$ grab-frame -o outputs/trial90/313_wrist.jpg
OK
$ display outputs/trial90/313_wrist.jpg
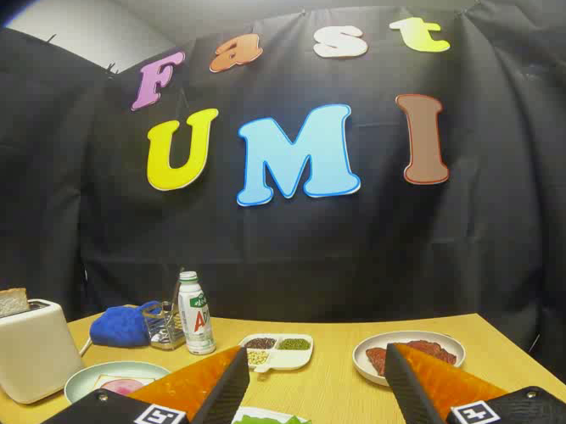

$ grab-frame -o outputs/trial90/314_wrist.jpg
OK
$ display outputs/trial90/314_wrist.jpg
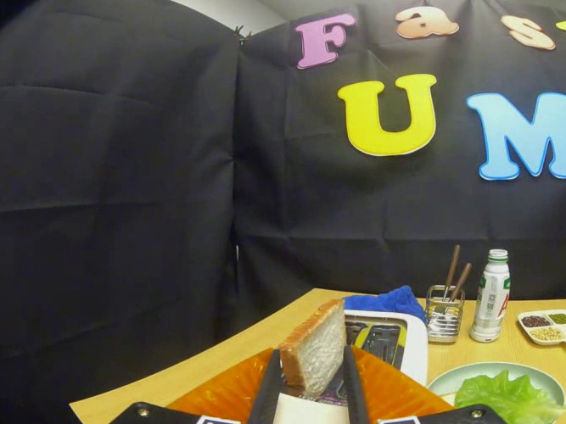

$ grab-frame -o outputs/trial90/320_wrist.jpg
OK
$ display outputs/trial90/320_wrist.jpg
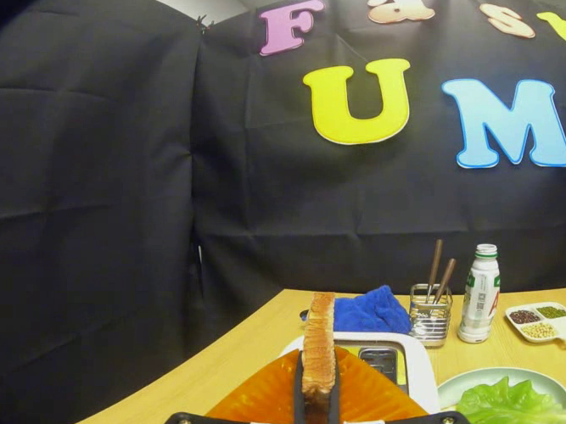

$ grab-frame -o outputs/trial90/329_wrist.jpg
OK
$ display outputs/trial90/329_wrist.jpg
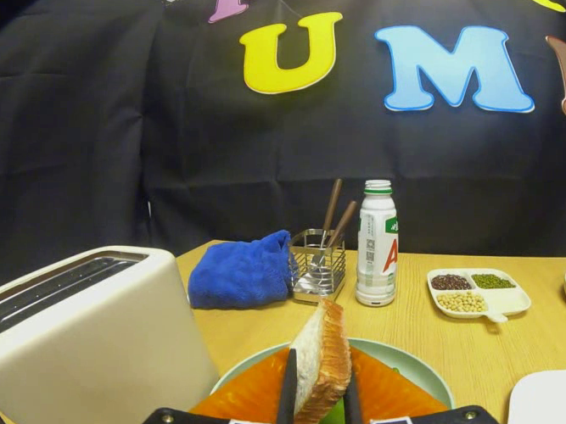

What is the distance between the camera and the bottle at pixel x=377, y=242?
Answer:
36.2 cm
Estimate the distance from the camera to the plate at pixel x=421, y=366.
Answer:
19.4 cm
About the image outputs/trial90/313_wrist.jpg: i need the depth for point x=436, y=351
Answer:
38.4 cm
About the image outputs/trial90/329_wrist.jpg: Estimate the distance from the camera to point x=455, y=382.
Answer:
18.2 cm
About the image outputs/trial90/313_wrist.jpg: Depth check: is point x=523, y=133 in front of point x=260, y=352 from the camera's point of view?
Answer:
nope
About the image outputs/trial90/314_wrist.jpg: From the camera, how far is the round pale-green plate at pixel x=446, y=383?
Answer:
26.3 cm
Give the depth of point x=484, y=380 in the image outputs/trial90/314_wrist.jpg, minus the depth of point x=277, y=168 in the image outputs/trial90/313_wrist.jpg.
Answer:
-54.7 cm
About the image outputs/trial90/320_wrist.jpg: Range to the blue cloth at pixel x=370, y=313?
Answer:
44.8 cm
